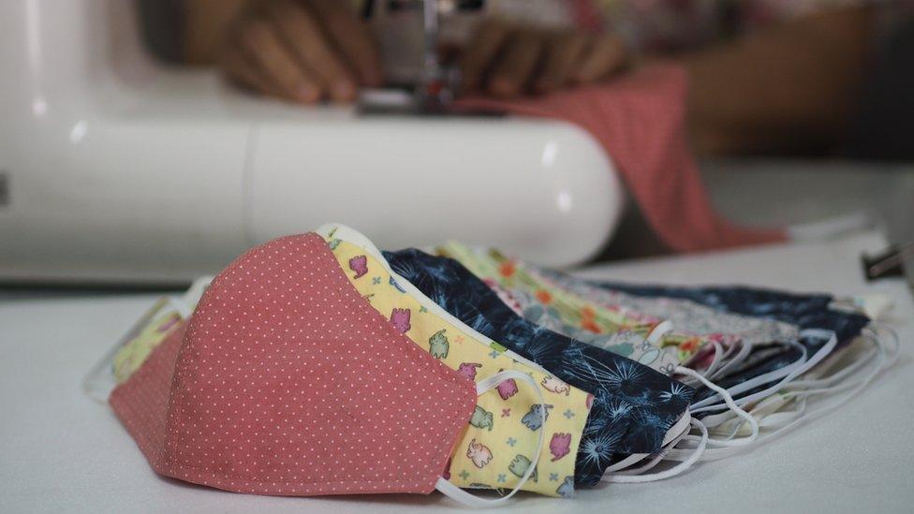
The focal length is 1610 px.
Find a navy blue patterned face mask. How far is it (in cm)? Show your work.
Position in the image: (567, 359)
Edges: (384, 252), (662, 437)
Span in the image = √((662 − 384)² + (437 − 252)²) = 334 px
Actual span ≈ 14.8 cm
Depth = focal length × actual span ÷ span in the image = 1610 × 14.8 ÷ 334 = 71.3 cm
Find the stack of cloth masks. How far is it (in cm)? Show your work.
Position in the image: (461, 371)
Edges: (95, 376), (888, 359)
Span in the image = √((888 − 95)² + (376 − 359)²) = 793 px
Actual span ≈ 34.5 cm
Depth = focal length × actual span ÷ span in the image = 1610 × 34.5 ÷ 793 = 70.0 cm
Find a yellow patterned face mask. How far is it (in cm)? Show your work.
Position in the image: (495, 407)
Edges: (323, 231), (572, 491)
Span in the image = √((572 − 323)² + (491 − 231)²) = 360 px
Actual span ≈ 15.3 cm
Depth = focal length × actual span ÷ span in the image = 1610 × 15.3 ÷ 360 = 68.4 cm
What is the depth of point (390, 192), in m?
1.016
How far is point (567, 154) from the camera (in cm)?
100.9
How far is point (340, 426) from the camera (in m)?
0.678
